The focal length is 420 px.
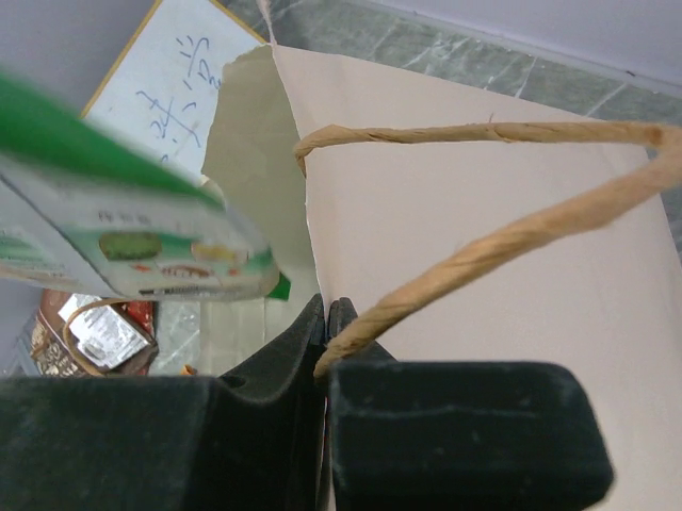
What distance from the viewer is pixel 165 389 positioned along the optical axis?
0.034 metres

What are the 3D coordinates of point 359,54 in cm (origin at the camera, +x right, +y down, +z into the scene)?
(1.4, -26.3, 55.4)

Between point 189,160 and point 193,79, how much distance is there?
0.359 ft

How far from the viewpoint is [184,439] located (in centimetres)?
3.2

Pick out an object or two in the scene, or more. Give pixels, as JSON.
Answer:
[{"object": "paper bag", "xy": [477, 232]}, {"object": "twisted handle", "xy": [478, 131]}]

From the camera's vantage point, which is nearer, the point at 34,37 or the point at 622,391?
the point at 622,391

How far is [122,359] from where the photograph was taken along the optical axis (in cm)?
61.0

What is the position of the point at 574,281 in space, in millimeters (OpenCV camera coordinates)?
(158, 20, 291)

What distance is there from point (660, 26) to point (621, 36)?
1.32 inches

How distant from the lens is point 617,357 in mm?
281

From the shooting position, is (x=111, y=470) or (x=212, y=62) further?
(x=212, y=62)

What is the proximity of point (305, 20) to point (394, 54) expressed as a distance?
17.9 cm

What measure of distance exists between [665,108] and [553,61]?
11.5 cm

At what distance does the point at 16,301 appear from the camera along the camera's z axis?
0.757m

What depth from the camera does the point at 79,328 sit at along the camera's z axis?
61.1cm

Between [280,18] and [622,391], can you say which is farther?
[280,18]

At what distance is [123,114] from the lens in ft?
1.896

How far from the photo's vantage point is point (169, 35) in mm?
561
